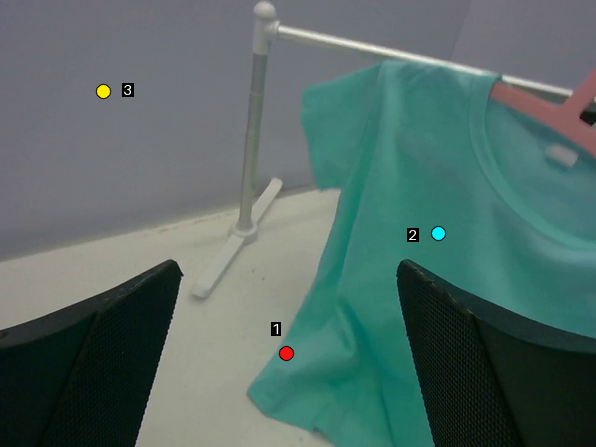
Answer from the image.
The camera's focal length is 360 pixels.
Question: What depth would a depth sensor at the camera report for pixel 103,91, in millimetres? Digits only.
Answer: 591

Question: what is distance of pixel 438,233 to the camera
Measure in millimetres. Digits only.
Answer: 411

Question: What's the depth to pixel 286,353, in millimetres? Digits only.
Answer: 575

